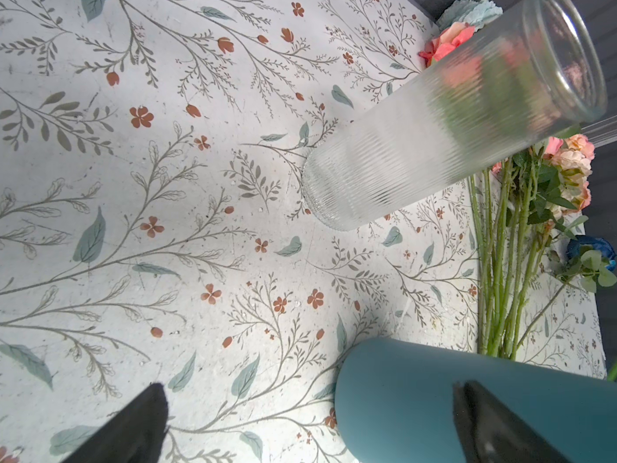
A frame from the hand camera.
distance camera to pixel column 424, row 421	18.2 cm
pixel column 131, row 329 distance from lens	19.8 cm
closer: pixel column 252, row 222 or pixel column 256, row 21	pixel column 252, row 222
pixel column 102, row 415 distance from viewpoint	18.2 cm
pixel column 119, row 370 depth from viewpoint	19.0 cm
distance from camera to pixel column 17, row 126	18.7 cm
